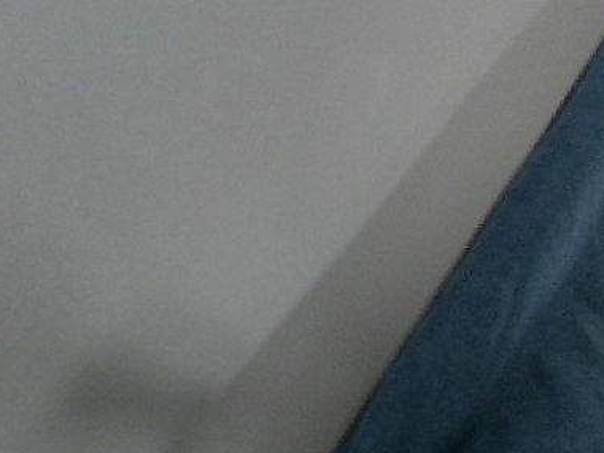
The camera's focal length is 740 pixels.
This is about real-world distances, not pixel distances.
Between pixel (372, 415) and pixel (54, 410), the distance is 0.070 meters.
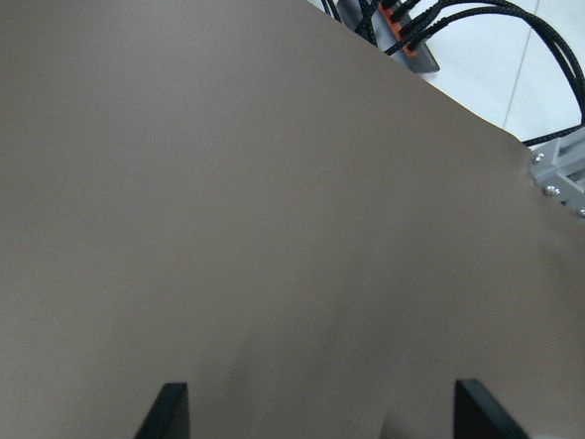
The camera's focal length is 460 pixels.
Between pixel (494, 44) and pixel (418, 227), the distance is 0.314 meters.
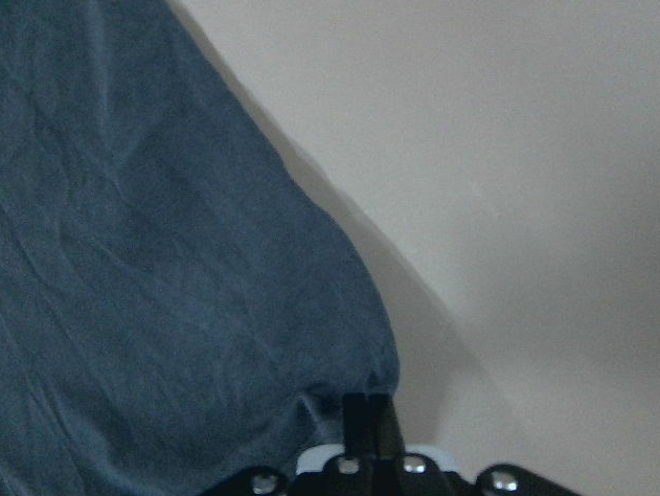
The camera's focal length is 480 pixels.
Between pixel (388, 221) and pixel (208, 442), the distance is 0.127 meters.
